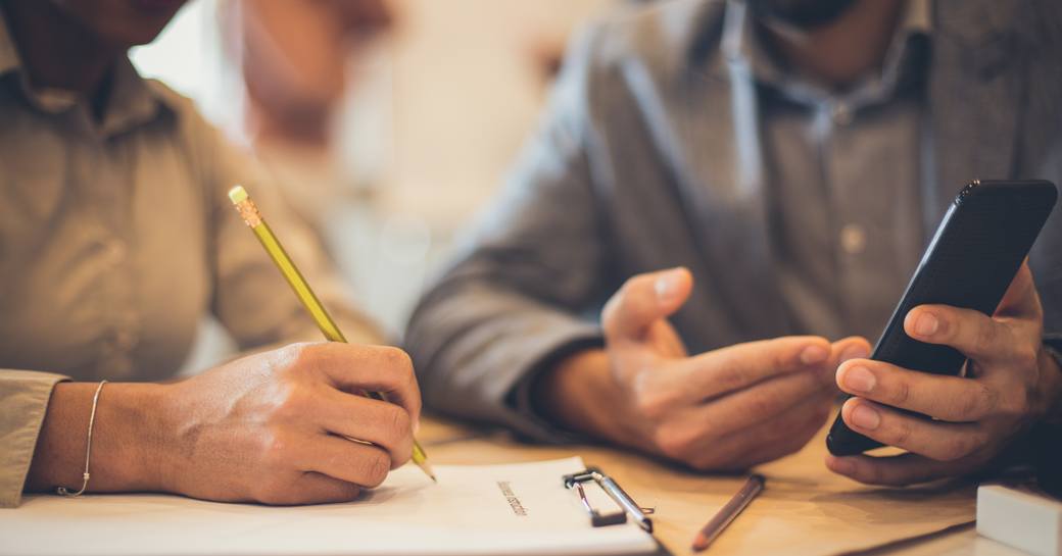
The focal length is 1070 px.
Query: What's the 3D distance the silver bracelet at (x=87, y=447) to the point at (x=139, y=11)? A rough figure will do. Reply in plain English.
Result: Best guess: 278 mm.
Query: What's the z-distance of the black smartphone at (x=960, y=275) from the camera? A rough figure will do. Reply in plain English.
Result: Maybe 466 mm.
Query: Does the silver bracelet at (x=87, y=447) lie farther from the camera than the point at (x=61, y=22)?
Result: No.
Query: Let me know the depth of the yellow pencil. A rough figure will do. Reply in plain English.
Result: About 517 mm from the camera.
